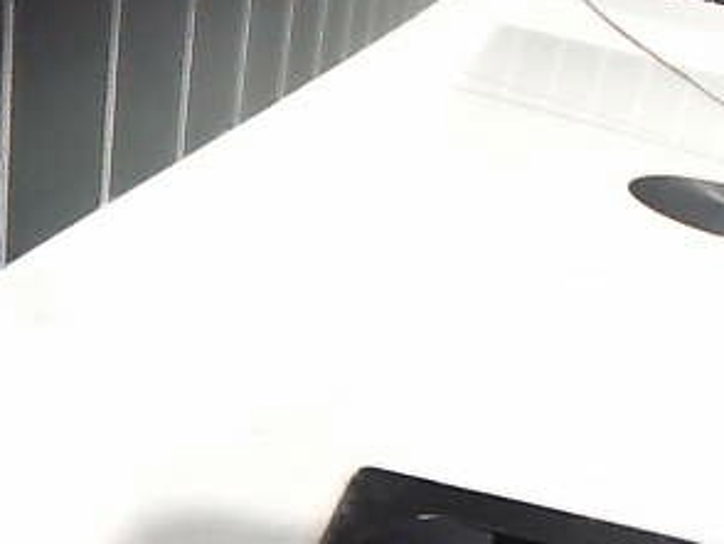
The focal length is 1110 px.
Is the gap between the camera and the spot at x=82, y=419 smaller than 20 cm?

nope

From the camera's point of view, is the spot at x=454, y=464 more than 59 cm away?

nope

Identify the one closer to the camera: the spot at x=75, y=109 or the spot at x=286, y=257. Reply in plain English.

The spot at x=75, y=109 is in front.

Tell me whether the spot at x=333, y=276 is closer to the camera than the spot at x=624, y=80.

yep

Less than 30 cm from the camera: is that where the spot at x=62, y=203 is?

nope

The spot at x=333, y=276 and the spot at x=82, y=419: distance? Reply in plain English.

Straight line: 20 cm.

